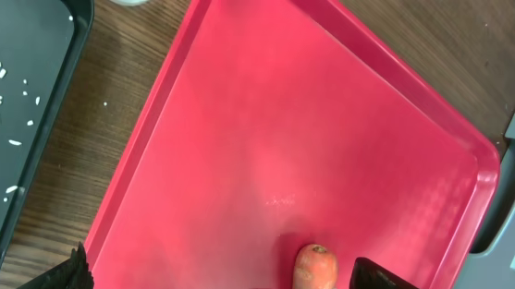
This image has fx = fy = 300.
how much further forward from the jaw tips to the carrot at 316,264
11.2 cm
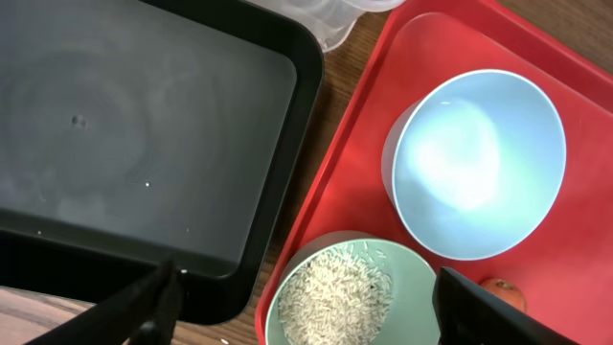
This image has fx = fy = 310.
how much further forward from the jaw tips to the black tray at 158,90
13.4 cm
